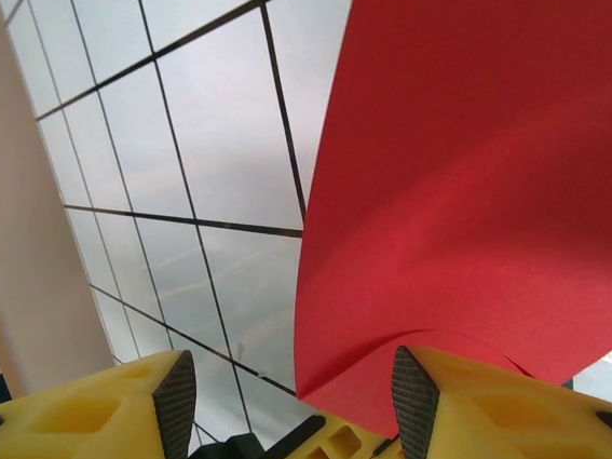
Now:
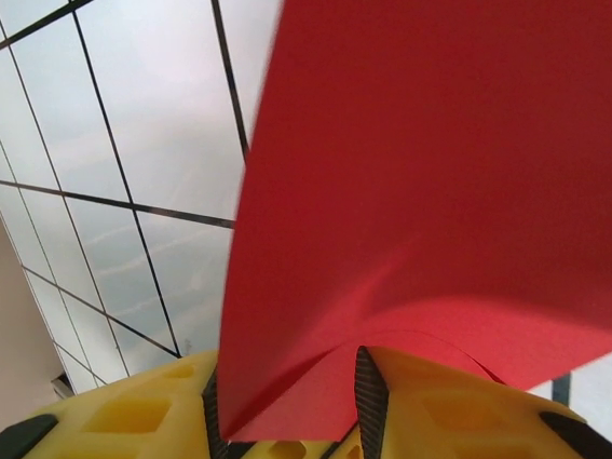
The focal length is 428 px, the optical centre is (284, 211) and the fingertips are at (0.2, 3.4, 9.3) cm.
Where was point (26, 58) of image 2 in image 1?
[111, 101]
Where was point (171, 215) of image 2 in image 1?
[231, 227]
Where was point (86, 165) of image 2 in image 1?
[157, 191]
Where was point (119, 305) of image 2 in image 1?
[179, 316]
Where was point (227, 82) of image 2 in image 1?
[281, 119]
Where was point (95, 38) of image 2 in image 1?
[172, 82]
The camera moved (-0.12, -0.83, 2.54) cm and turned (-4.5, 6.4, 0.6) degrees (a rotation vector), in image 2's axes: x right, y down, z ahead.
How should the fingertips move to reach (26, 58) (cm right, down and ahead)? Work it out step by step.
Match in image 1: (111, 101)
Lens distortion: small, but there's too little parallax to triangulate reliably
Estimated depth ≈ 25.4 cm
Right of the camera ≈ -15.5 cm
Down from the camera ≈ -9.2 cm
From the fingertips = (right, down, depth) - fingertips = (-15.5, -9.2, 25.4) - (0.2, 3.4, 9.3) = (-15.7, -12.6, 16.1) cm
Between the fingers? no
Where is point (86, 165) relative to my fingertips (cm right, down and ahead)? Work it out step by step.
Match in image 1: (157, 191)
Lens distortion: small, but there's too little parallax to triangulate reliably
Estimated depth ≈ 25.1 cm
Right of the camera = (x - centre x) · depth / focal length = (86 - 284) · 25.1 / 428 = -11.6 cm
Down from the camera = (y - centre y) · depth / focal length = (165 - 211) · 25.1 / 428 = -2.7 cm
From the fingertips = (right, down, depth) - fingertips = (-11.6, -2.7, 25.1) - (0.2, 3.4, 9.3) = (-11.8, -6.1, 15.8) cm
Between the fingers? no
